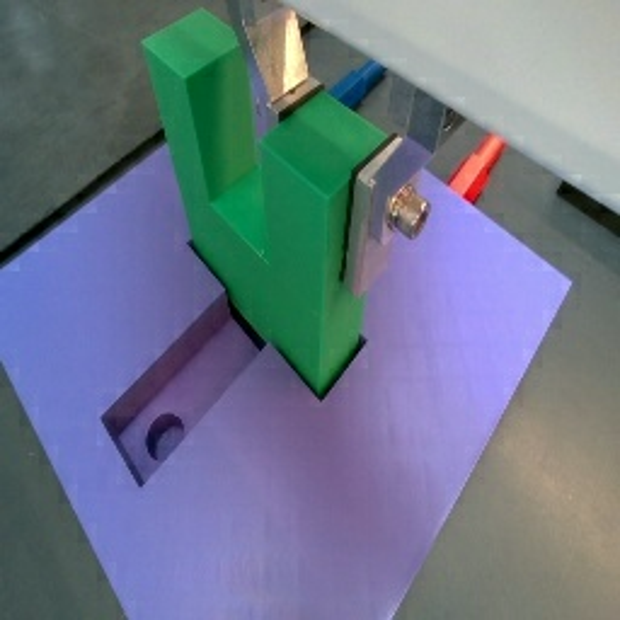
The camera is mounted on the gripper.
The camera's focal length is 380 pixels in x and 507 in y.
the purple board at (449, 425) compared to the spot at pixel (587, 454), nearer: purple board at (449, 425)
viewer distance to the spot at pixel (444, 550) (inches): 7.8
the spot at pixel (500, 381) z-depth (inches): 7.0
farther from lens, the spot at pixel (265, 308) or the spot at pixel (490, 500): spot at pixel (490, 500)
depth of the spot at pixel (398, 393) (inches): 6.9
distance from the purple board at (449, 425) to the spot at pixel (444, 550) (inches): 2.5
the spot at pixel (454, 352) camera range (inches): 7.3
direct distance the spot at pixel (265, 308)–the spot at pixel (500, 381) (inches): 4.5
